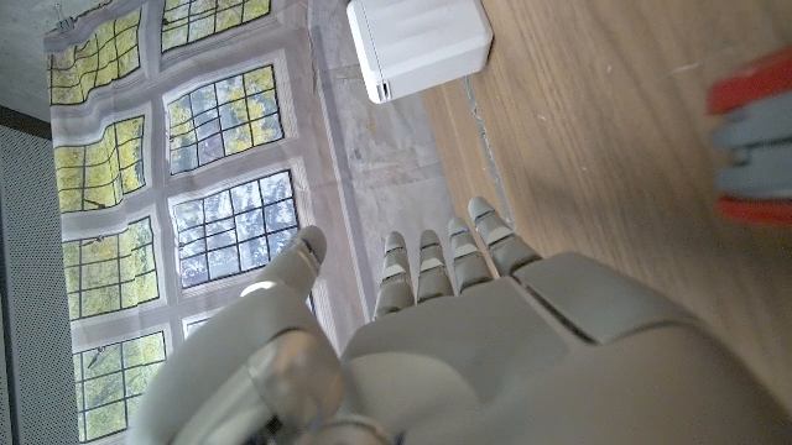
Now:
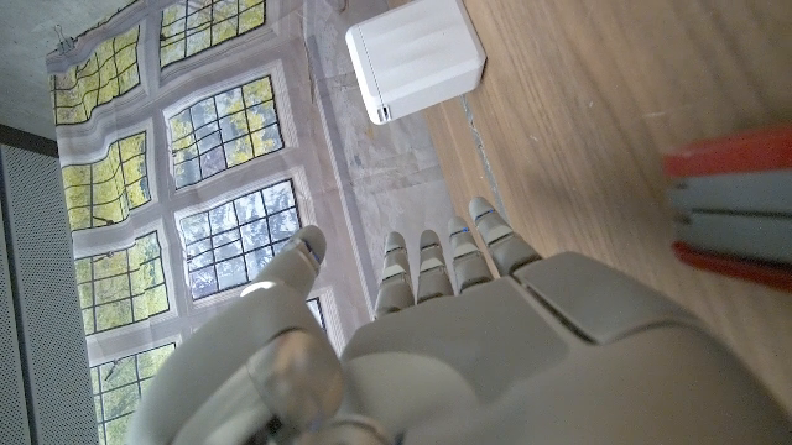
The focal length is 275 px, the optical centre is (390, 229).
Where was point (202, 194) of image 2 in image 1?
[198, 181]
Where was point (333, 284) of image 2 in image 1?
[327, 279]
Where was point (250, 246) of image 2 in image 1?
[244, 236]
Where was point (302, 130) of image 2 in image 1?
[302, 121]
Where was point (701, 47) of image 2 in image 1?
out of view
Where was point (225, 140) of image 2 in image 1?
[225, 127]
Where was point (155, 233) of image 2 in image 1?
[148, 218]
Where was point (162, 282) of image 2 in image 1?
[153, 269]
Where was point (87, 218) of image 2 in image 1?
[78, 200]
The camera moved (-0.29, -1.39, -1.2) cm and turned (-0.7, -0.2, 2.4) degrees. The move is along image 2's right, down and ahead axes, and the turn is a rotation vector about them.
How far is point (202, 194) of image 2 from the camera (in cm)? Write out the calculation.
Match in image 1: (198, 181)
Lens distortion: small
Without the rotation = (198, 181) rotated by (0.7, 0.2, -2.4) degrees = (197, 186)
Disparity in y = 186 − 194 = -8 px, too small to triangulate
Estimated depth ≈ 59.3 cm
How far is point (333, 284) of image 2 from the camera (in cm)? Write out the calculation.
Match in image 1: (327, 279)
Lens distortion: small
Without the rotation = (327, 279) rotated by (0.7, 0.2, -2.4) degrees = (330, 278)
Disparity in y = 278 − 284 = -6 px, too small to triangulate
Estimated depth ≈ 53.2 cm
